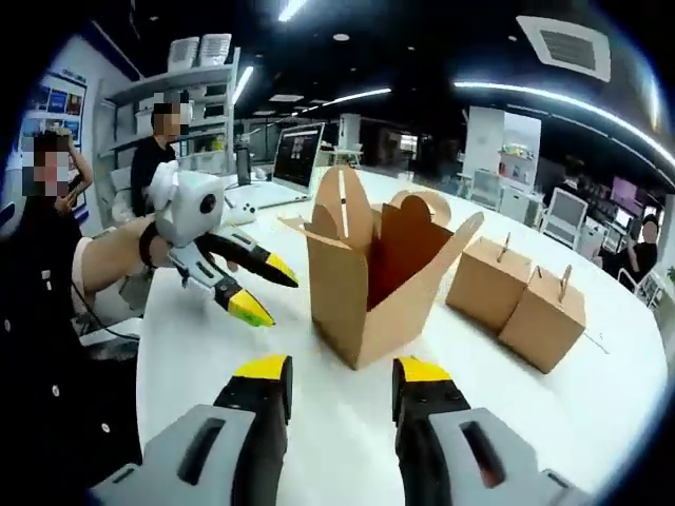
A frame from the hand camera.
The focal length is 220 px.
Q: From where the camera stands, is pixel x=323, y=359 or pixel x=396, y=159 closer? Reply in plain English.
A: Pixel x=323, y=359, I think.
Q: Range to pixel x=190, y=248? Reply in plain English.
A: I'd estimate 201 mm.
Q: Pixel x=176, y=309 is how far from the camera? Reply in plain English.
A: Looks like 241 mm.
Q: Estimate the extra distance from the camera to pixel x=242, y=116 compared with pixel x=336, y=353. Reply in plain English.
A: Pixel x=242, y=116 is 4521 mm farther back.
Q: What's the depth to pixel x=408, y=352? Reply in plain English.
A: About 217 mm from the camera.
